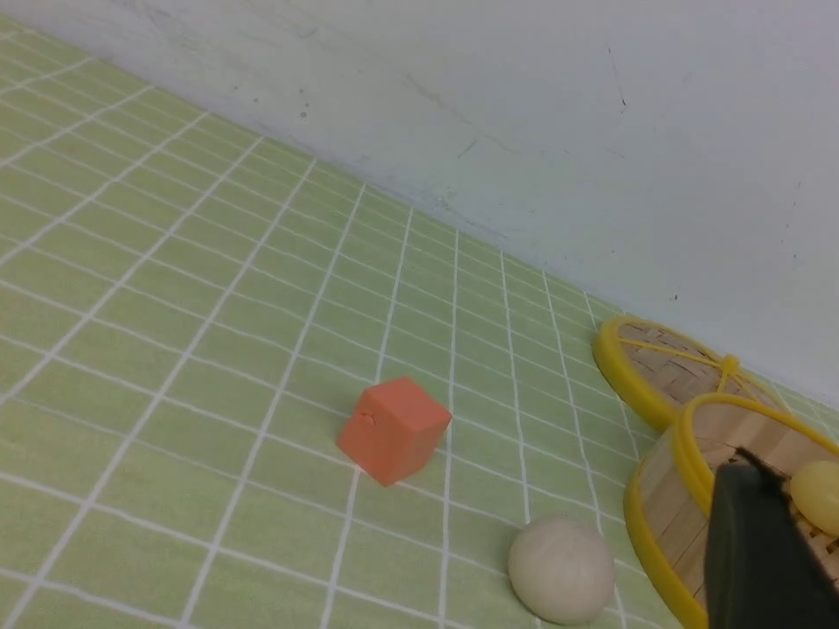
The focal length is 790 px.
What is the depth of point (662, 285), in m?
0.851
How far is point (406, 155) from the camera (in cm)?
75.9
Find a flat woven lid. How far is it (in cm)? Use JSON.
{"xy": [668, 366], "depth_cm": 68.4}
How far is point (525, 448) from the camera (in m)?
0.493
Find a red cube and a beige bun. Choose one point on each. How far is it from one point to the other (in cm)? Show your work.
Red cube: at (394, 430), depth ~ 37.9 cm
Beige bun: at (563, 570), depth ~ 35.6 cm
Difference across the image ~ 10.0 cm
Depth difference = 37.9 - 35.6 = 2.3 cm
Total distance = sqrt(difference across the image**2 + depth difference**2) = sqrt(10.0**2 + 2.3**2) = 10.3 cm
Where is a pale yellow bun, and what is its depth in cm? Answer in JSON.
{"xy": [830, 498], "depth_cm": 51.1}
